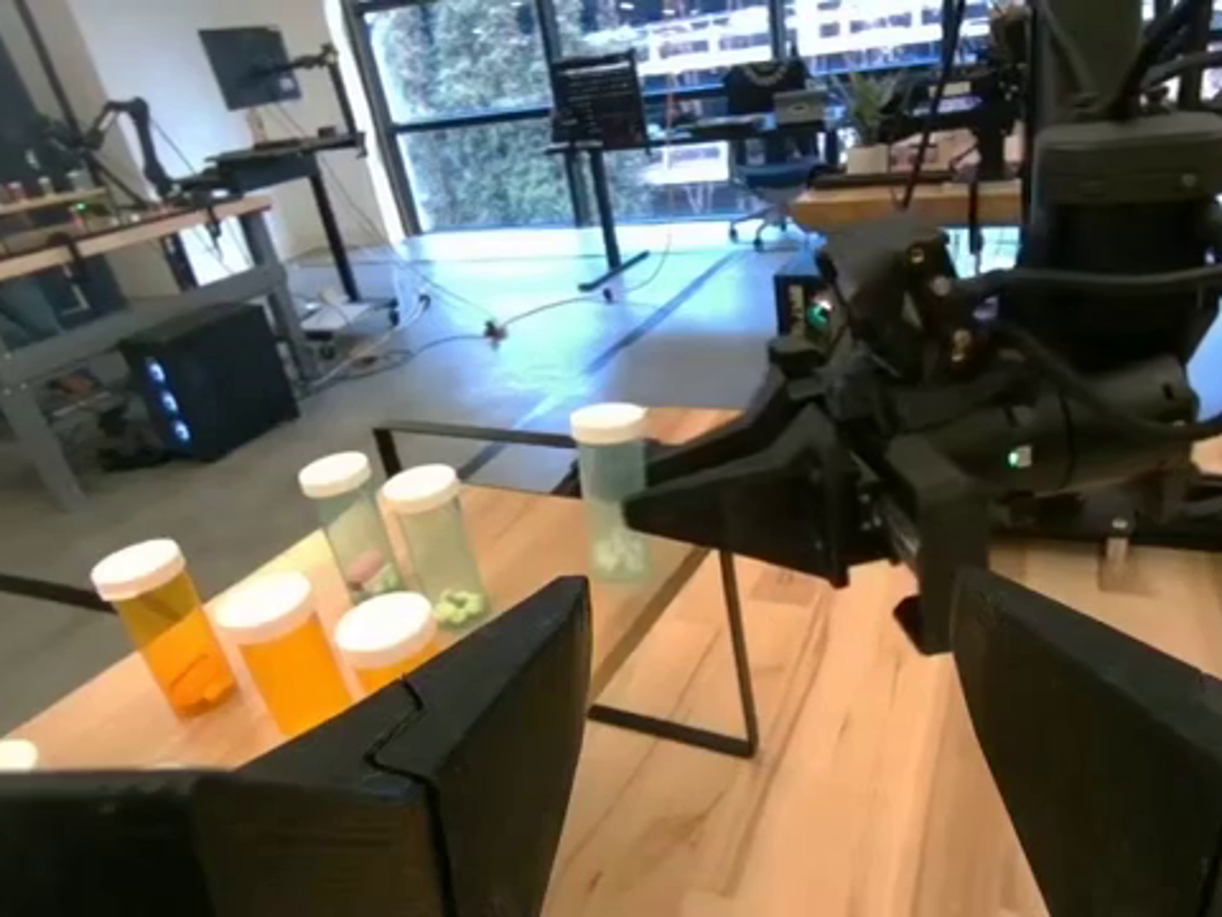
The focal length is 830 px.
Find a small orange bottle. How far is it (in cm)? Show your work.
Pixel: (138, 576)
Edges: (125, 548), (221, 698)
Span in pixels = √((221 - 125)² + (698 - 548)²) = 178 px
True span ≈ 6.5 cm
Distance from the camera = focal length · true span / span in pixels = 830 · 6.5 / 178 = 30.3 cm
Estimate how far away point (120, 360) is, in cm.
318.7
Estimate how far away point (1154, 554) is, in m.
0.553
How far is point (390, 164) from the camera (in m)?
4.984
